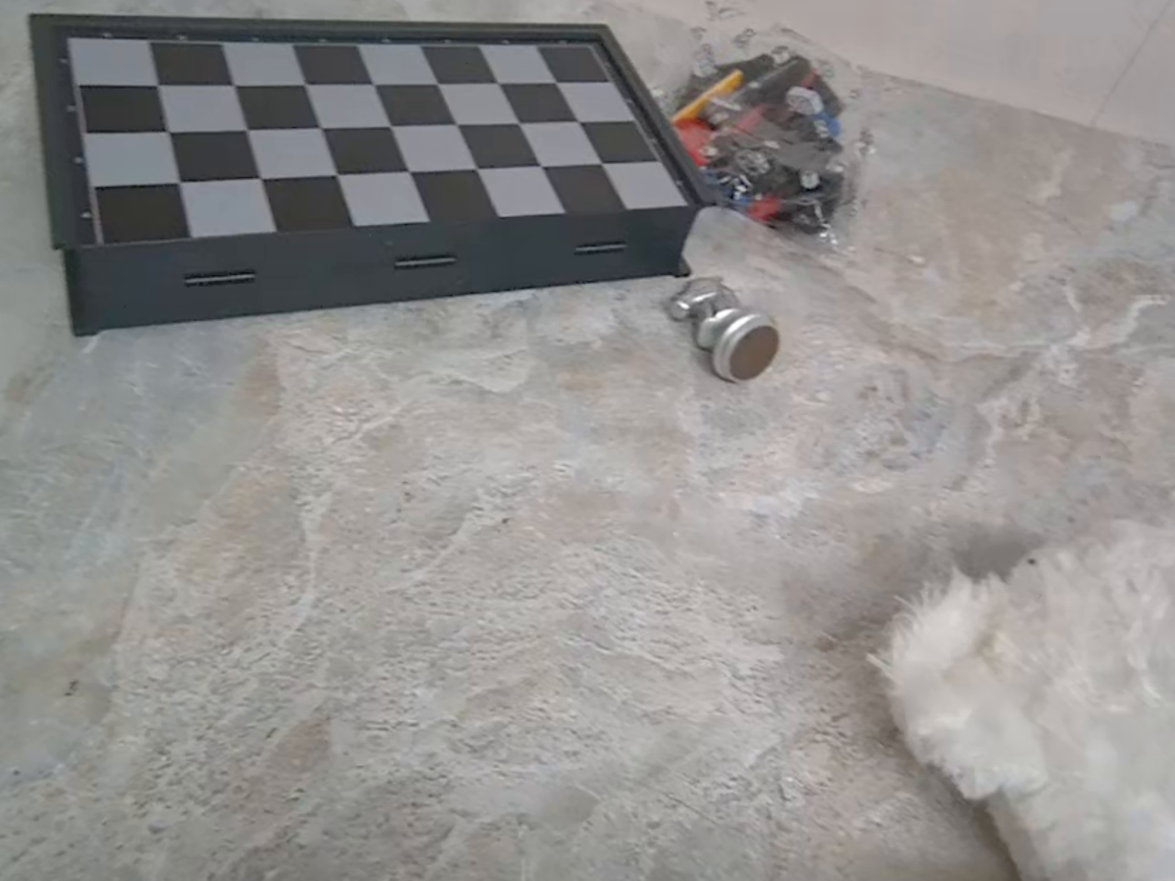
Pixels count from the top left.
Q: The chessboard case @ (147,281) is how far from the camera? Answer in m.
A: roughly 0.325 meters
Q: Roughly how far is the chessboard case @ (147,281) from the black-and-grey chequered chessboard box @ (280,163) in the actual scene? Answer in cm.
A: roughly 6.4 centimeters
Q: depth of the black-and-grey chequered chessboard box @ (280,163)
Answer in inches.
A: roughly 13.8 inches
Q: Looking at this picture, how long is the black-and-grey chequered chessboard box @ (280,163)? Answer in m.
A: roughly 0.246 meters
